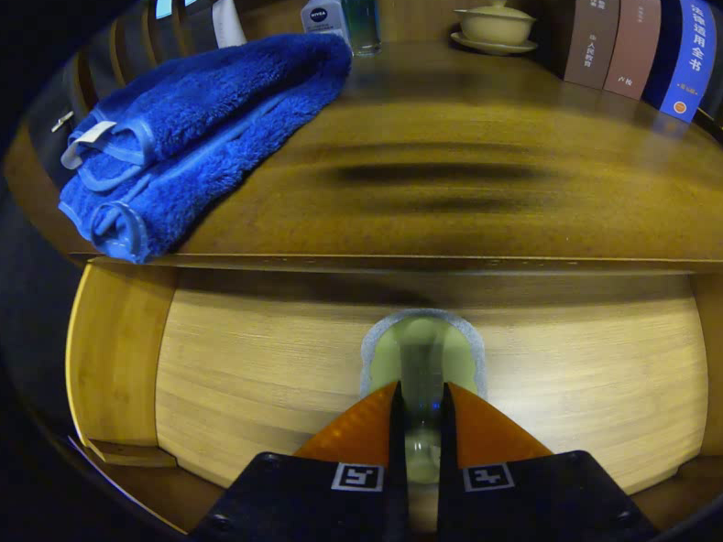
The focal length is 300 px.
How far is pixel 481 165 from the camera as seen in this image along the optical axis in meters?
0.099

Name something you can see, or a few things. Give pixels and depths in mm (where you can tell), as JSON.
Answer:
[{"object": "white bottle", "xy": [324, 15]}, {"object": "countertop", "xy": [492, 193], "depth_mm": 90}, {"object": "folded blue towel", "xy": [199, 134], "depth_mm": 102}, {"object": "drawer", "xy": [565, 385]}, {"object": "teal bottle", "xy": [359, 8]}, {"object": "cream lidded cup", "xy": [495, 24]}]

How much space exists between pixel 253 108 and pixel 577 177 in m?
0.149

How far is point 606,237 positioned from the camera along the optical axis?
2.82 inches

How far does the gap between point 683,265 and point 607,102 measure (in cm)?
15.2

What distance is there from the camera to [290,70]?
0.401 feet

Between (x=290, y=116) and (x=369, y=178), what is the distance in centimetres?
7.1

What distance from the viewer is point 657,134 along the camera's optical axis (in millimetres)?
94

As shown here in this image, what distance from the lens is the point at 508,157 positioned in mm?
99

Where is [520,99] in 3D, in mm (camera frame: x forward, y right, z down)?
(126, 83, -114)

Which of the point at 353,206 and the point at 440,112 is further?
the point at 440,112

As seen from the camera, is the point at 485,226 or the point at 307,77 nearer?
the point at 485,226

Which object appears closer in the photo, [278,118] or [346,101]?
[278,118]

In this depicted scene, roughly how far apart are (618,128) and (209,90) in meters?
0.210

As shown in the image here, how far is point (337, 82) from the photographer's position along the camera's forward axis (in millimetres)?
153

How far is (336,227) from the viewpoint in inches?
3.78

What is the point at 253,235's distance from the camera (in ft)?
0.338

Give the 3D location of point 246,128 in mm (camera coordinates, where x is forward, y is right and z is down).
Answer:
(118, -57, -74)
